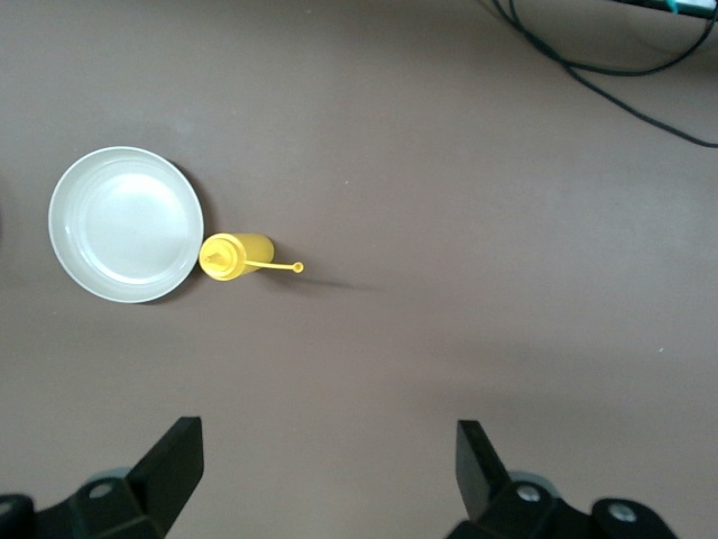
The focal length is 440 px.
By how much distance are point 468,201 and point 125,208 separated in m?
0.45

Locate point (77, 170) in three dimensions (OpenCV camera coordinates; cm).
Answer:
(-36.0, -12.8, 54.5)

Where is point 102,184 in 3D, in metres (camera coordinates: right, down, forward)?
(-0.337, -0.113, 0.560)

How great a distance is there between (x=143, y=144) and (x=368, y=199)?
304 mm

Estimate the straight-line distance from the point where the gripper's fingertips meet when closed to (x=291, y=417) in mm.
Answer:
465

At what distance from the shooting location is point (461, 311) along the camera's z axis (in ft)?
1.90

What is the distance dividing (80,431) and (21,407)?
8.7 centimetres

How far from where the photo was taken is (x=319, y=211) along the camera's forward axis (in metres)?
0.57

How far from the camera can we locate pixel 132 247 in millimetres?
571

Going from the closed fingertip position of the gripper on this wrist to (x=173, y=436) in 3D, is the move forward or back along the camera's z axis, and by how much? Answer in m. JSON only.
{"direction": "back", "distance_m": 0.032}

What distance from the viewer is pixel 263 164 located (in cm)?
56.4

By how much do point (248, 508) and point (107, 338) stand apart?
309 mm

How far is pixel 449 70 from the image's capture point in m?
0.55

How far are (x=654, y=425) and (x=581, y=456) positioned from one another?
4.25 inches

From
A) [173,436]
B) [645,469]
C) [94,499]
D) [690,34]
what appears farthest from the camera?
[645,469]

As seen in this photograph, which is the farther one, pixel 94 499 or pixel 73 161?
pixel 73 161

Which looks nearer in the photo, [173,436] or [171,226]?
[173,436]

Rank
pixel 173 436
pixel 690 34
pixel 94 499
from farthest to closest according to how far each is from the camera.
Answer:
pixel 690 34, pixel 173 436, pixel 94 499

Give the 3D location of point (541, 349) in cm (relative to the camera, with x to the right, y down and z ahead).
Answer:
(24.2, 10.6, 58.4)

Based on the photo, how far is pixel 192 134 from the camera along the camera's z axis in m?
0.56

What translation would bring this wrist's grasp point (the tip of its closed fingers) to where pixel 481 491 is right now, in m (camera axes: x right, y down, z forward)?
(0.043, 0.000, -0.047)

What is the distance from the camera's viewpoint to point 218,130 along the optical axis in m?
0.56

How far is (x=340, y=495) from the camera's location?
60.9 cm

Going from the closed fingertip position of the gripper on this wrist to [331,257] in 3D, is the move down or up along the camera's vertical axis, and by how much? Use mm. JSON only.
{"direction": "up", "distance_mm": 78}

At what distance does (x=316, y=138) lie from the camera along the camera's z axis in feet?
1.84

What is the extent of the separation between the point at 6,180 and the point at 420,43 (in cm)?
57.2

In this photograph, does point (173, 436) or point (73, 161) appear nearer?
point (173, 436)
